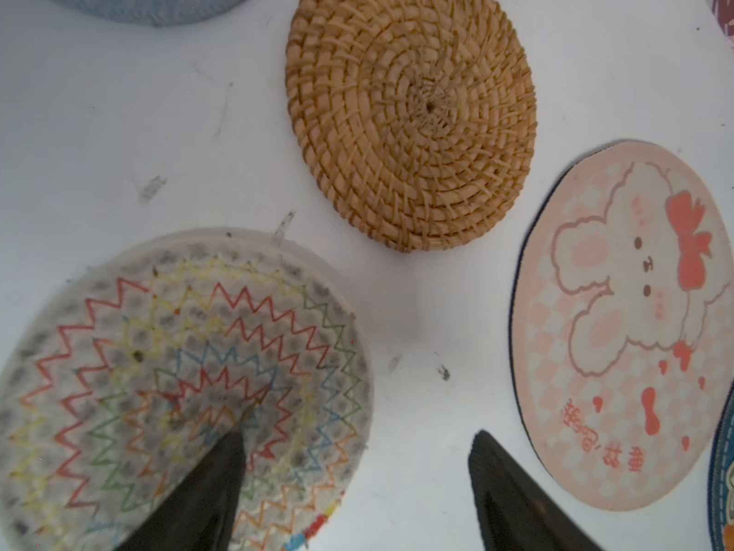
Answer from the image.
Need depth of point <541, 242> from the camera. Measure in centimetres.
~14.4 cm.
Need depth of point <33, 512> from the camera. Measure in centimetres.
~8.2 cm.
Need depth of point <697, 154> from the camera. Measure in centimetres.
~18.7 cm.
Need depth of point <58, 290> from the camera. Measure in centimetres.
~8.3 cm.
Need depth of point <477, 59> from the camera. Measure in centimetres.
~12.5 cm.
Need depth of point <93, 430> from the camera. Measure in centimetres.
~8.5 cm.
